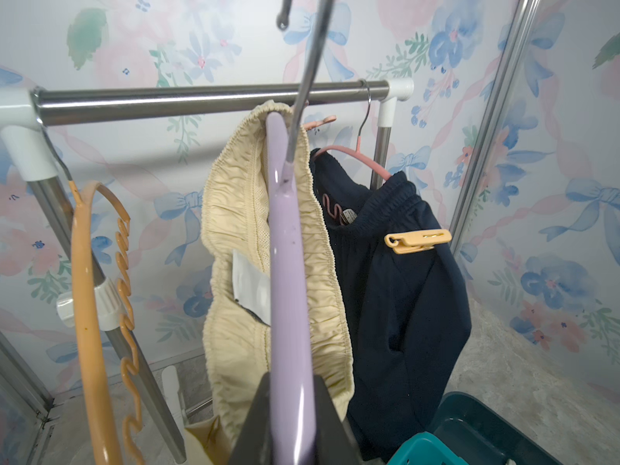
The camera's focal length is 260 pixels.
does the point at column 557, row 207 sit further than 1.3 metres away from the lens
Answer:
No.
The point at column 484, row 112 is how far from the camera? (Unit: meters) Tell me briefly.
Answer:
Looks like 0.742 metres.
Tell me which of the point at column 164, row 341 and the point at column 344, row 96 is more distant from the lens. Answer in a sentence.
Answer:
The farther one is the point at column 164, row 341.
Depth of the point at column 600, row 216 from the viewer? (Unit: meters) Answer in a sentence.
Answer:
The camera is 0.594 metres from the point at column 600, row 216.
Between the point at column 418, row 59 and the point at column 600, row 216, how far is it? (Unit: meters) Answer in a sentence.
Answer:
I get 0.509 metres.
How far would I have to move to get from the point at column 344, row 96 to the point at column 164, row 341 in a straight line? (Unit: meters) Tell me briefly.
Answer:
Estimated: 0.652 metres.
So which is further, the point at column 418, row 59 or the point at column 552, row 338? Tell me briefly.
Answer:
The point at column 552, row 338, I'd say.
